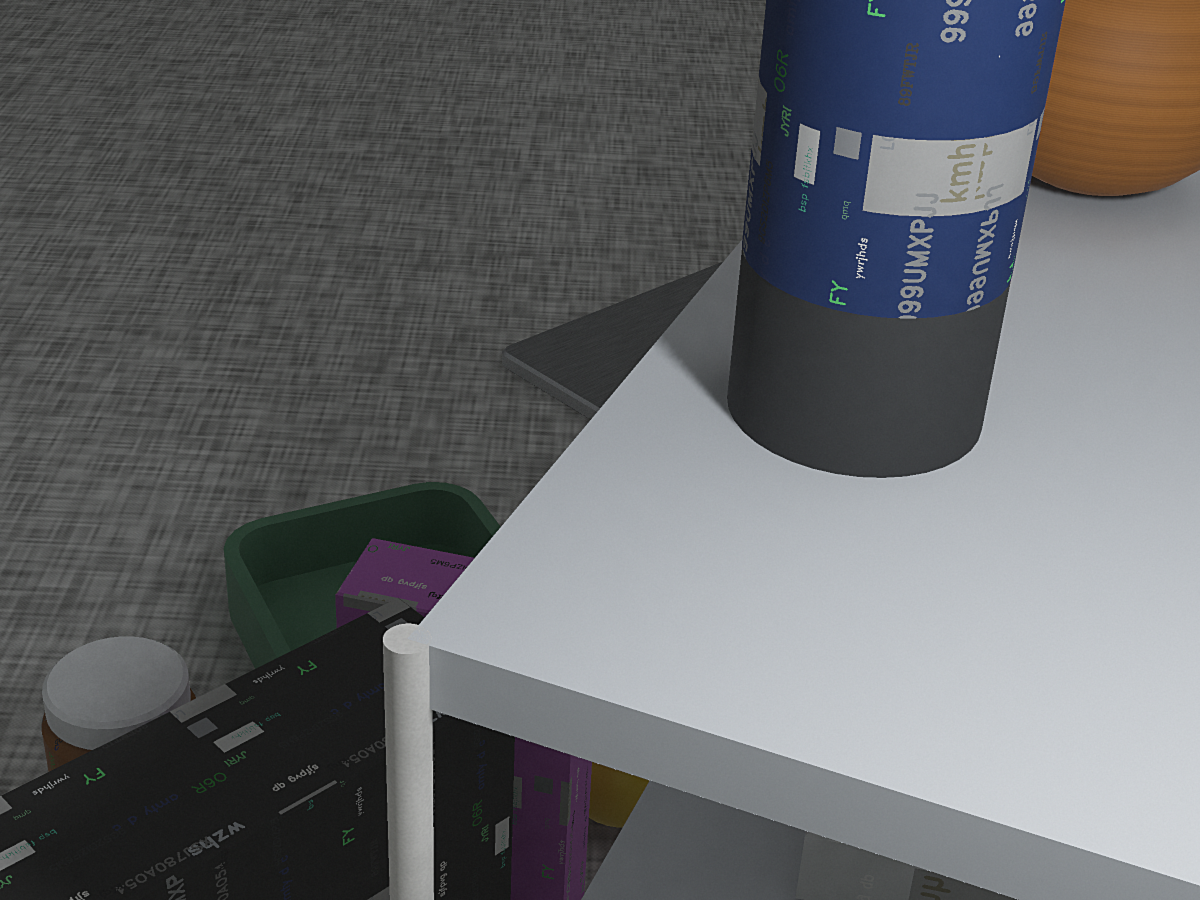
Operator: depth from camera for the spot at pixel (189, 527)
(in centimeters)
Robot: 95.8 cm
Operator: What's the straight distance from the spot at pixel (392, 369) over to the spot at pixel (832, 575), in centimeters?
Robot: 79.0 cm
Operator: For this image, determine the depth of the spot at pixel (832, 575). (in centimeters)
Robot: 35.1 cm
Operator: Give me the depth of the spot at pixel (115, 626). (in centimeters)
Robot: 88.2 cm
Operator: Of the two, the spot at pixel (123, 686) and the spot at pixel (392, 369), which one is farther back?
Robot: the spot at pixel (392, 369)
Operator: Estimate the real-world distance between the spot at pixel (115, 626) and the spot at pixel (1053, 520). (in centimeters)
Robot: 62.1 cm
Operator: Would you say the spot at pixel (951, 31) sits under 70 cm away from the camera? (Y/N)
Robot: Y
